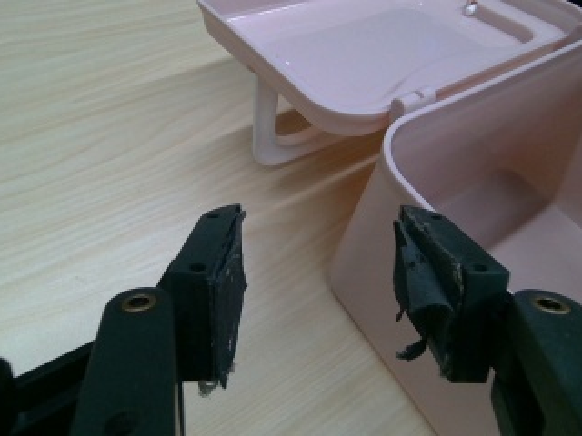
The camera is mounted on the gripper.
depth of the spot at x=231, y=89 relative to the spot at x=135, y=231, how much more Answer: 3.3 in
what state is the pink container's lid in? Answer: flipped open
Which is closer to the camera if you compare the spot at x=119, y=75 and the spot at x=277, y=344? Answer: the spot at x=277, y=344
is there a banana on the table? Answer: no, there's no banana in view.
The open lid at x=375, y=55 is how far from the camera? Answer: 9.9 in
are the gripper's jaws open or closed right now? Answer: the gripper is open.
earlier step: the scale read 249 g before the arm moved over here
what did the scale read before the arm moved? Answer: it read 249 g.
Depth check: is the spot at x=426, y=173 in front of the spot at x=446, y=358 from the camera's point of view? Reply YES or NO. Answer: NO
